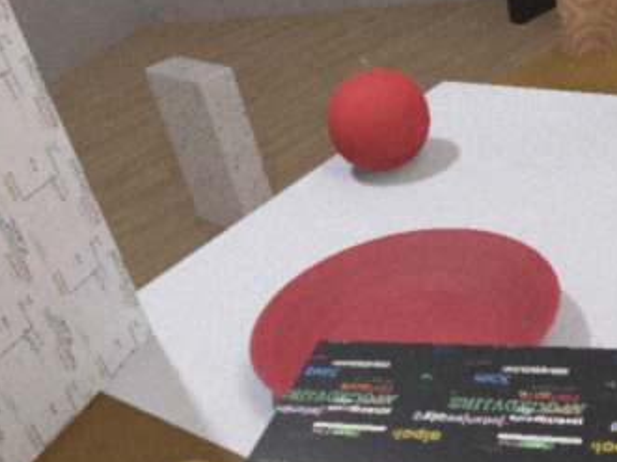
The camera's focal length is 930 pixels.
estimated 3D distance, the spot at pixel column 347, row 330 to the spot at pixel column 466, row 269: 70 mm
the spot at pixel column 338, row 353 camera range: 331 mm
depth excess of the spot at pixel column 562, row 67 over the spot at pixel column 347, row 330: 245 mm
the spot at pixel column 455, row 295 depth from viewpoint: 467 mm
